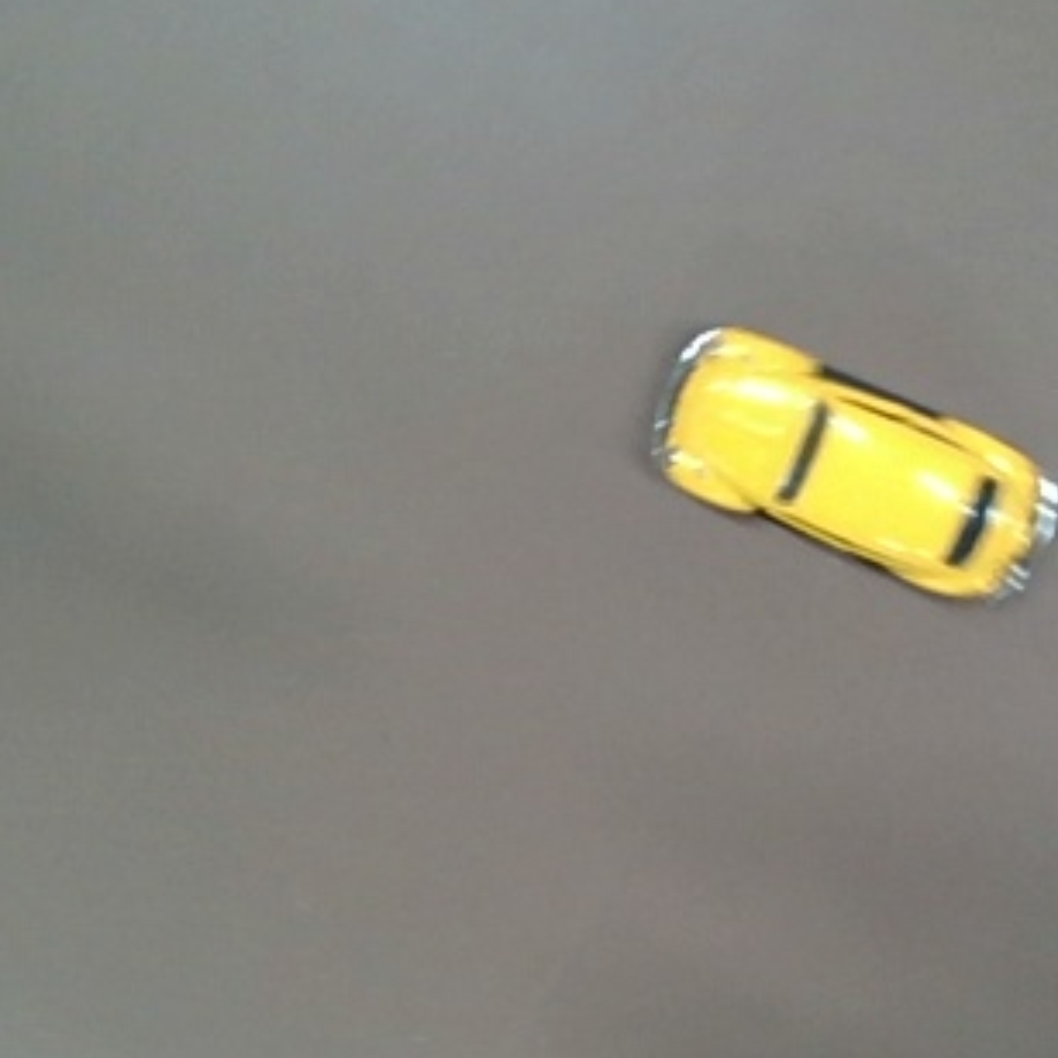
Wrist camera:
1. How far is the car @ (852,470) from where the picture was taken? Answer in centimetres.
approximately 34.8 centimetres
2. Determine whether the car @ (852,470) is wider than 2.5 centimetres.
yes
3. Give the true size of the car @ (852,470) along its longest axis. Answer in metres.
approximately 0.110 metres
